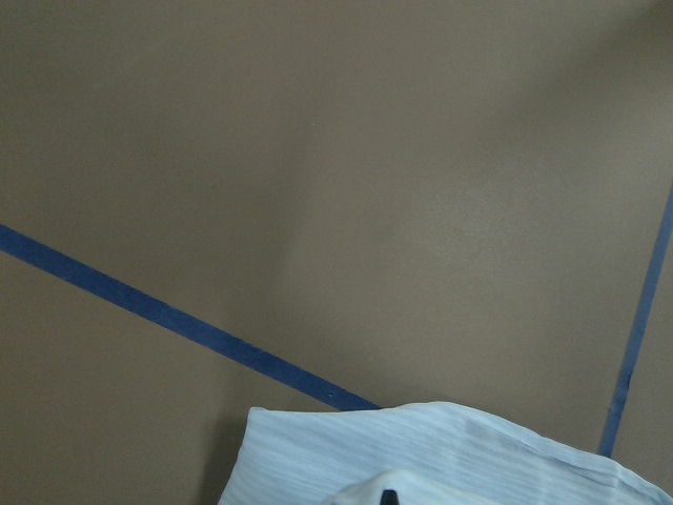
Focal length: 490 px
(1) how far between pixel [184, 110] and pixel [445, 172]
I need it in centimeters. Round it.
Solution: About 14 cm
(2) Measured from the camera, is pixel [136, 21] farther than pixel [593, 206]?
Solution: Nope
(3) Guess how far pixel [445, 172] is from the lens. I need it in centimeters. Round it.
Solution: About 28 cm
(4) Using depth, how far is pixel [340, 346] from pixel [136, 21]? I need it in centimeters. Round it.
Solution: About 18 cm
(5) How far off is pixel [370, 224] from whoever took this picture? I need it in centimeters. Round it.
Solution: About 26 cm
